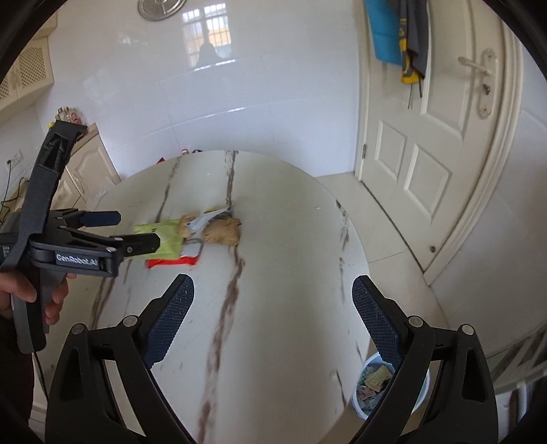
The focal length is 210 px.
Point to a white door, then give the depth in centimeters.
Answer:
[427,143], 67.4 centimeters

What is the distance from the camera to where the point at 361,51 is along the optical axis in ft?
2.761

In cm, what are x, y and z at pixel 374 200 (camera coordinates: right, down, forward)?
(66.5, -13.2, 125.6)

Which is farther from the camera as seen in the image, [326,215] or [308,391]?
[326,215]

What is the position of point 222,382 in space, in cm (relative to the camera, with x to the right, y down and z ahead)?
(-3.8, 12.2, 12.2)

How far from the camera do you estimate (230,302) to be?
17.6 cm

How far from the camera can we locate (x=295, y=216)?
0.802 feet

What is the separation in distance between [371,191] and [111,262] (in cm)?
142.3

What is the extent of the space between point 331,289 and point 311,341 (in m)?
0.050

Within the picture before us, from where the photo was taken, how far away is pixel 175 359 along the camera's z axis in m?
0.135

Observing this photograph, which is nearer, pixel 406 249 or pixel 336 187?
pixel 406 249

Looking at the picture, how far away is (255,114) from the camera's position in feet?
3.609

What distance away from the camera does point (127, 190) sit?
361 millimetres

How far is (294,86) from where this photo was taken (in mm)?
1015

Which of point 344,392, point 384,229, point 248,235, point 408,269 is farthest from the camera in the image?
point 384,229

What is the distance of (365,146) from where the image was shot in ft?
4.004

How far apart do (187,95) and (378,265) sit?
1345 mm

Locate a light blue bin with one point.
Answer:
(372,389)

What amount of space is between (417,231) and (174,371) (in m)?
1.096
